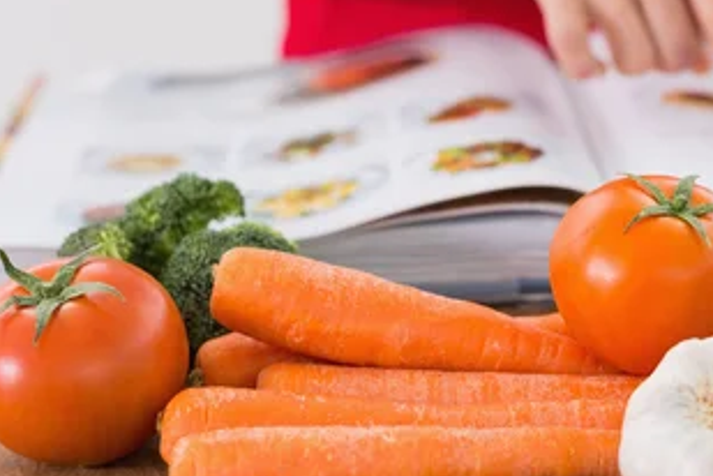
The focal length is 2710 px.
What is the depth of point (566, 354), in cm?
84.6
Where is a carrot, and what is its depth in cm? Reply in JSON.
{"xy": [361, 412], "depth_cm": 80.6}
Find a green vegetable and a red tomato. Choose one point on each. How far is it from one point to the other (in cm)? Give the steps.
Green vegetable: pixel (160, 222), depth ≈ 88.2 cm
Red tomato: pixel (74, 361), depth ≈ 77.6 cm
Offset in the image plane ≈ 3.8 cm
Depth offset = 88.2 − 77.6 = 10.6 cm
Total distance = √(offset in the image plane² + depth offset²) = √(3.8² + 10.6²) = 11.3 cm
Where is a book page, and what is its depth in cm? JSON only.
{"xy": [280, 142], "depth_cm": 107.0}
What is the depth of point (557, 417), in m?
0.805
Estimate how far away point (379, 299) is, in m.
0.851
